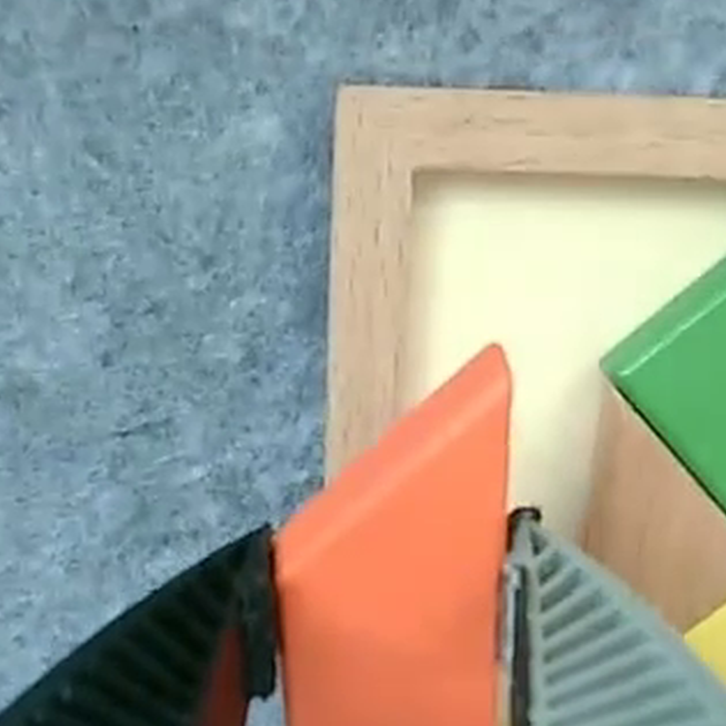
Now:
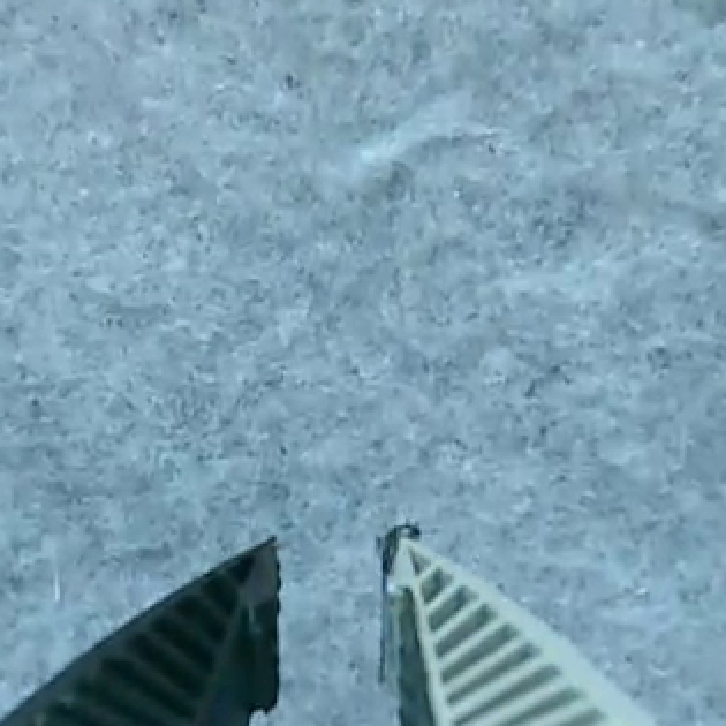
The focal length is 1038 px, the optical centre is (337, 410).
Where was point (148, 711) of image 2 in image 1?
on the gripper
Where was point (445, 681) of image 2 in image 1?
on the gripper
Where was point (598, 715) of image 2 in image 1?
on the gripper
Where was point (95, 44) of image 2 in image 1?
out of view
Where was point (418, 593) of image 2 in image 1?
on the gripper
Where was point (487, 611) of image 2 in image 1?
on the gripper
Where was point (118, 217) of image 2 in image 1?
out of view
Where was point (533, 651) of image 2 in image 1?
on the gripper
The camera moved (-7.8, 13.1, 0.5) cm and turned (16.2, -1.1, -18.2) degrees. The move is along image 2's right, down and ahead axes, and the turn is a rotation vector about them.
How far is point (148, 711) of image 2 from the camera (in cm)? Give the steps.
In image 1: it moves with the camera, so can't triangulate
Estimated depth ≈ 9.9 cm
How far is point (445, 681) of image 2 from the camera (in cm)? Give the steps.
In image 1: it moves with the camera, so can't triangulate
Estimated depth ≈ 10.3 cm
